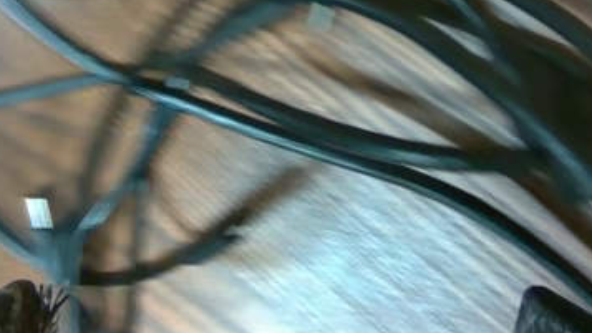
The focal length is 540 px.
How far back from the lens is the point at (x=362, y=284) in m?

About 0.160 m.

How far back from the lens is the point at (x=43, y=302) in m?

About 0.090 m.

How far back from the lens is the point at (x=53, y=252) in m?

About 0.227 m.

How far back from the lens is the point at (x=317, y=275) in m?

About 0.167 m.

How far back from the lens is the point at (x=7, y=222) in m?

About 0.238 m.

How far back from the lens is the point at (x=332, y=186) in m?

About 0.155 m.

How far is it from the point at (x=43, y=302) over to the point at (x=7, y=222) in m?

Somewhere around 0.171 m.

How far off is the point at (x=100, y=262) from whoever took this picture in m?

Estimated at 0.215 m.

